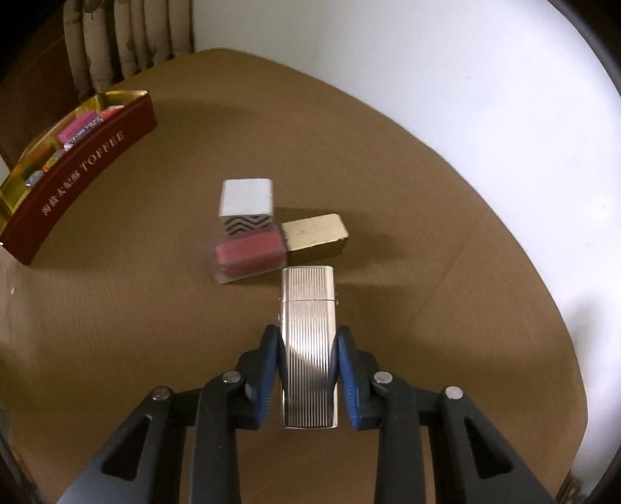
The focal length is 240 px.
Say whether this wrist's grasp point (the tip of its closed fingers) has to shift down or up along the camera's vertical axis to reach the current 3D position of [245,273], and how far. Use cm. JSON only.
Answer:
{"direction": "up", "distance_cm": 3.4}

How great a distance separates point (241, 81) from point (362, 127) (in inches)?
8.37

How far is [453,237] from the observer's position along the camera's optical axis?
181mm

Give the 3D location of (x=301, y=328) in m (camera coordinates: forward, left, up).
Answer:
(0.103, 0.003, -0.026)

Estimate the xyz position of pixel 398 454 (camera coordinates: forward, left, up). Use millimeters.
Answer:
(42, -22, -45)

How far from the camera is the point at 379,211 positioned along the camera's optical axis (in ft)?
0.59

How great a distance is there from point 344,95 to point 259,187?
0.27m

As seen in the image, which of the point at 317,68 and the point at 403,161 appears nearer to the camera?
the point at 403,161

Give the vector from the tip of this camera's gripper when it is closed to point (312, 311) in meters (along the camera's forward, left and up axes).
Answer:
(-0.024, -0.001, 0.017)

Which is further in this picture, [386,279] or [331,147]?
[331,147]

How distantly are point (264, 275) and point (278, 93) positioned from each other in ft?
0.88

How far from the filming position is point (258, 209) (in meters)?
0.12

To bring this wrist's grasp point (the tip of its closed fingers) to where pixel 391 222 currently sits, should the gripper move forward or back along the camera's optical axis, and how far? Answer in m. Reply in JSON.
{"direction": "forward", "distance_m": 0.048}

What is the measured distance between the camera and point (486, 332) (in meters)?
0.15

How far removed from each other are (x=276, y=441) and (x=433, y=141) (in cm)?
34.4

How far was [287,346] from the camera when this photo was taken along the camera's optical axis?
10.0 centimetres

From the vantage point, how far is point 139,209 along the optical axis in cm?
15.7

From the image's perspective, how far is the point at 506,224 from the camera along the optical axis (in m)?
0.22

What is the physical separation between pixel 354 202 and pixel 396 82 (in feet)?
0.70

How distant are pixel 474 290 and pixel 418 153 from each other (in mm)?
165

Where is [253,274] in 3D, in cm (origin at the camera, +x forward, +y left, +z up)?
(13.9, 3.2, -0.4)

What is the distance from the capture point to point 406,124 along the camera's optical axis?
26.1cm

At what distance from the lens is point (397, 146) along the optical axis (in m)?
0.23

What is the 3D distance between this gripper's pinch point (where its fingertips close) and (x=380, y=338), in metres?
0.04

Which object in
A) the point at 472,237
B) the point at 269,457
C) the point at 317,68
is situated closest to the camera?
the point at 269,457

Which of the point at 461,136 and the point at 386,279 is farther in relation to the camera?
the point at 461,136

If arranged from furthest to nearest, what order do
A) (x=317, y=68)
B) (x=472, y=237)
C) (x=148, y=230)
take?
(x=317, y=68) → (x=472, y=237) → (x=148, y=230)
